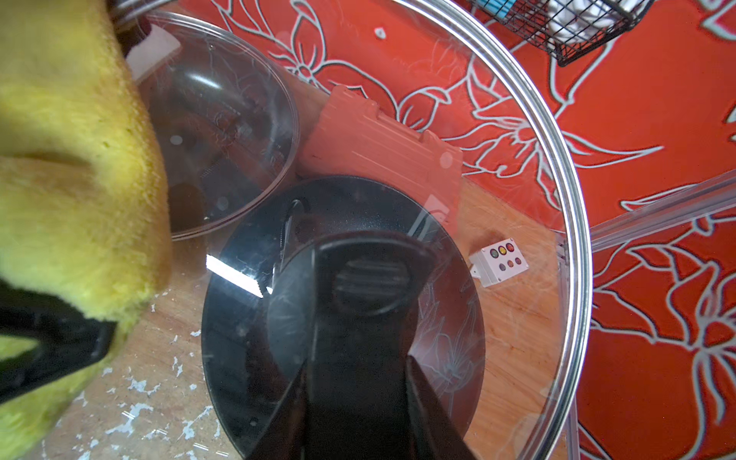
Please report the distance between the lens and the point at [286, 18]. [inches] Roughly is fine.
It's about 18 in away.
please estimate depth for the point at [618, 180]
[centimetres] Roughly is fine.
Close to 49 cm.
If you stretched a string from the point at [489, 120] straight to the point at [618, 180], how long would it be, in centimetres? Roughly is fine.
Roughly 27 cm.
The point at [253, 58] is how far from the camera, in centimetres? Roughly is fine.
Depth: 37 cm.
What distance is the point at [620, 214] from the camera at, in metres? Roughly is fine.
Maybe 0.53 m.
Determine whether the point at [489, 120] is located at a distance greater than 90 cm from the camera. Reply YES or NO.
NO
